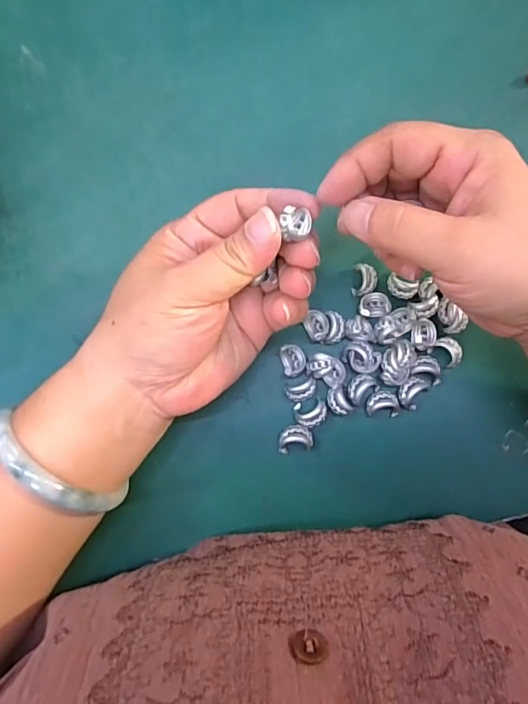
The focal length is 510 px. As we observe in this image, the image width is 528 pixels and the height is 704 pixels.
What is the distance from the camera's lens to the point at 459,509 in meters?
0.278

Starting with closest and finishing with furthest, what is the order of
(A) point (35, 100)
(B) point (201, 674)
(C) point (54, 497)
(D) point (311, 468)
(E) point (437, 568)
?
(B) point (201, 674), (E) point (437, 568), (C) point (54, 497), (D) point (311, 468), (A) point (35, 100)

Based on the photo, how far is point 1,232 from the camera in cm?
31.0

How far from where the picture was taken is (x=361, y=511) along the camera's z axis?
0.283m

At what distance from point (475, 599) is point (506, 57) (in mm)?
301

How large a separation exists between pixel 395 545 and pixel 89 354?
158mm

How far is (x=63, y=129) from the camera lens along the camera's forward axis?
0.314 metres

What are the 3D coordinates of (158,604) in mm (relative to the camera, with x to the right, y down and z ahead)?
(-39, 99, 211)

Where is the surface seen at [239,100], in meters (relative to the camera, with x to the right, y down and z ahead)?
(-0.012, -0.150, 0.307)

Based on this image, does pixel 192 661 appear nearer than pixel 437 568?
Yes

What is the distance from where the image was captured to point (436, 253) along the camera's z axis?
0.623ft

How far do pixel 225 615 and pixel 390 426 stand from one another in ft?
0.443

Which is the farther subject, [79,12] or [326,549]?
[79,12]

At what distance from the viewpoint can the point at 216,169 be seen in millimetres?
305

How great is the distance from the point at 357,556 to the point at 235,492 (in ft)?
0.292

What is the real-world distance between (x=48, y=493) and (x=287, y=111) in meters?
0.240

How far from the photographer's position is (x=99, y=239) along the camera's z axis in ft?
1.002

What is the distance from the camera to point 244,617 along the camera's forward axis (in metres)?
0.197

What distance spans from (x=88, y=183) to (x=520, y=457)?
11.55 inches

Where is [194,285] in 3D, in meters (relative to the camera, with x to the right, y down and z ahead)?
(-0.027, -0.028, 0.219)

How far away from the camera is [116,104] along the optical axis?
1.023 feet

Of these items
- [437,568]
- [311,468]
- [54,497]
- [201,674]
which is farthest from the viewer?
[311,468]
